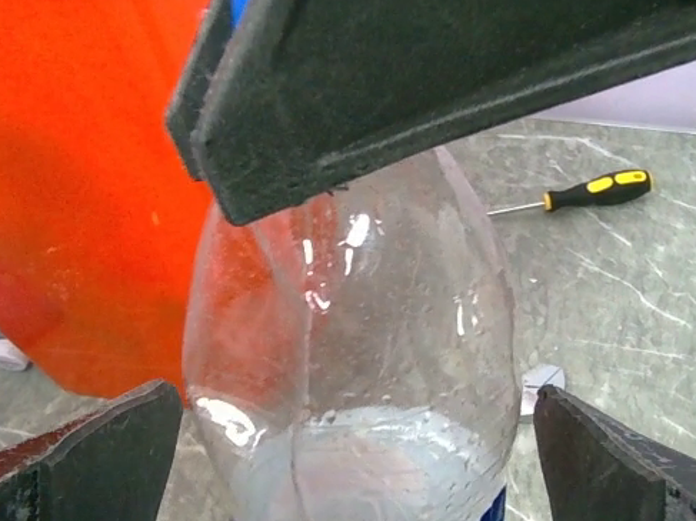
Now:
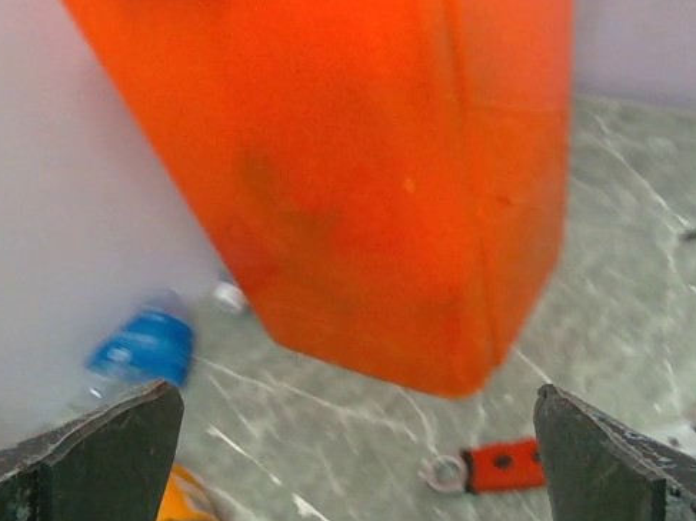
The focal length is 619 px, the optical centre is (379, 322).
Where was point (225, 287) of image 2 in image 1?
[0, 343]
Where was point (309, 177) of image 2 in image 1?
[57, 221]
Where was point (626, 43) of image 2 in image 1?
hidden
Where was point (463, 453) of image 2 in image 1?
hidden
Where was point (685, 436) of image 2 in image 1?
[467, 402]
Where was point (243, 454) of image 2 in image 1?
hidden
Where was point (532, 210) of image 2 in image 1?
hidden
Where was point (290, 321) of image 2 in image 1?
[79, 367]
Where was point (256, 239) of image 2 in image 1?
[18, 289]
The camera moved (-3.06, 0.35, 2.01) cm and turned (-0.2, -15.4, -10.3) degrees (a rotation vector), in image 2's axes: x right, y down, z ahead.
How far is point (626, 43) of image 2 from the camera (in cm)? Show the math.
In image 1: hidden, so can't triangulate
Estimated depth ≈ 74.9 cm
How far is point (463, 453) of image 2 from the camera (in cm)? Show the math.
In image 1: hidden, so can't triangulate
Estimated depth ≈ 44.8 cm
